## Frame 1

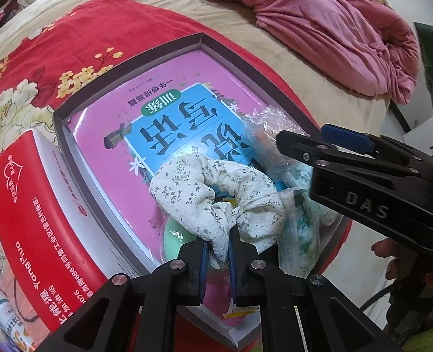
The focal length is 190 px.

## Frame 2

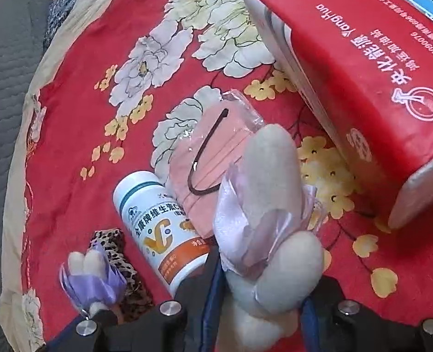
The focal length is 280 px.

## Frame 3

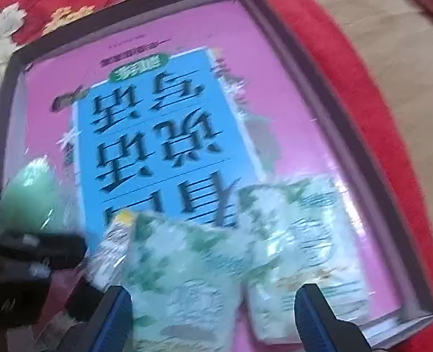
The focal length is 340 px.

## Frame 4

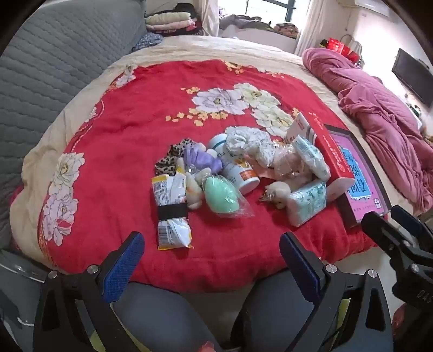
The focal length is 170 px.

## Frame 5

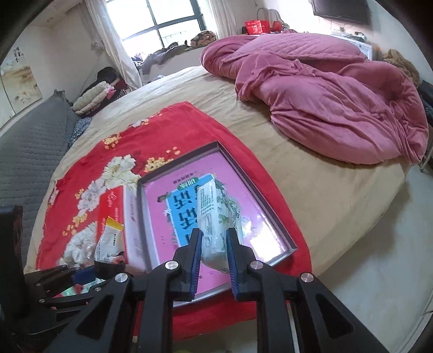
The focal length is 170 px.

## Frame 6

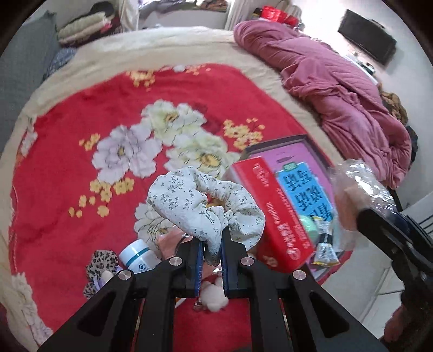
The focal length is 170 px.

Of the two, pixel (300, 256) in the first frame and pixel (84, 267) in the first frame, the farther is pixel (300, 256) in the first frame.
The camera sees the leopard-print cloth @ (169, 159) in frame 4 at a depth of 27 cm.
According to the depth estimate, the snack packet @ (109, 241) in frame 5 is 14 cm from the camera.
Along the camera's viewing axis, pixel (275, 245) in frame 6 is 20 cm out.
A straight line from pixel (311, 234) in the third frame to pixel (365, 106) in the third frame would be 10 cm long.
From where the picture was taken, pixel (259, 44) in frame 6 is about 67 cm away.
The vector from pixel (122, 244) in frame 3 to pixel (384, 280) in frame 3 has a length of 14 cm.
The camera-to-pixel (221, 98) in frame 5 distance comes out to 66 cm.
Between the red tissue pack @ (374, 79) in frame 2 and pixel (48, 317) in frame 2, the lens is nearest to the red tissue pack @ (374, 79) in frame 2.
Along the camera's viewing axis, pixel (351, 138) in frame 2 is 12 cm out.
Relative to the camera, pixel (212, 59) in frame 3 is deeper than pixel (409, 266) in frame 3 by 11 cm.
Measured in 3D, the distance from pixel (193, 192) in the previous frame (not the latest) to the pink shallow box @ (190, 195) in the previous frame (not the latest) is 1 cm.
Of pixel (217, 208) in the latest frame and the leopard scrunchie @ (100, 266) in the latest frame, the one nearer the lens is pixel (217, 208) in the latest frame.
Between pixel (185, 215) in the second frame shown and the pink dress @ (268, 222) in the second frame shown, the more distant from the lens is pixel (185, 215) in the second frame shown.
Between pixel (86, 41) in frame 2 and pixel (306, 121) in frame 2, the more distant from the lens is pixel (86, 41) in frame 2.
